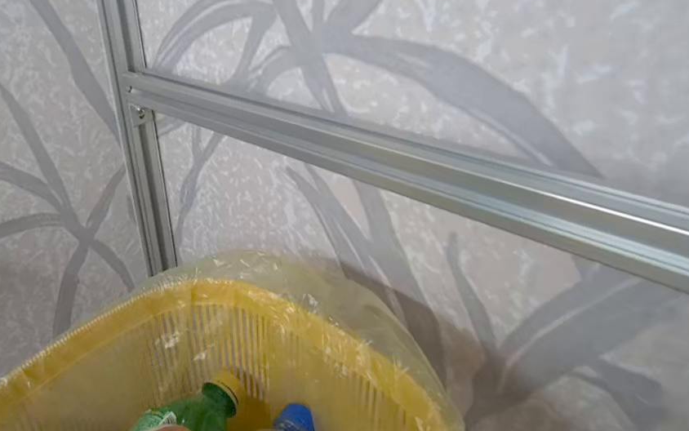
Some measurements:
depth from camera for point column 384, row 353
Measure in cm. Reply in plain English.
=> From where the picture was taken, point column 384, row 353 is about 36.2 centimeters away.
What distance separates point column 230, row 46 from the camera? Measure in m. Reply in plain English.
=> The depth of point column 230, row 46 is 0.504 meters.
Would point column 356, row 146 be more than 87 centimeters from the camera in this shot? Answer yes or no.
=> No.
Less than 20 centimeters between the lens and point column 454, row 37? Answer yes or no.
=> No.
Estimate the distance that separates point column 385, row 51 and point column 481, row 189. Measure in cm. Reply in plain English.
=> The real-world distance between point column 385, row 51 and point column 481, row 189 is approximately 11.4 centimeters.
